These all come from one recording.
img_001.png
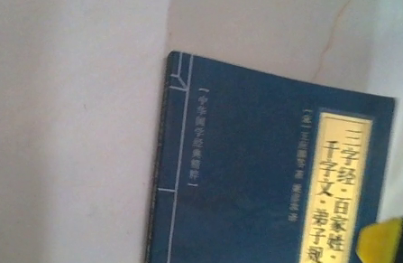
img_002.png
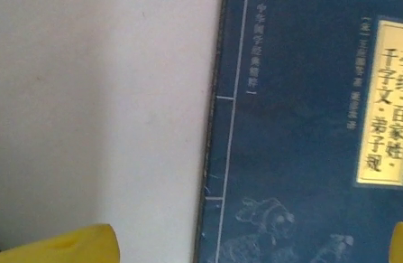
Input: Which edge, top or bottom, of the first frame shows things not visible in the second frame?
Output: Top.
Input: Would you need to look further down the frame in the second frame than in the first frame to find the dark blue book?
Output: No.
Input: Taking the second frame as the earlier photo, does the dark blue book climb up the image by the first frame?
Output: No.
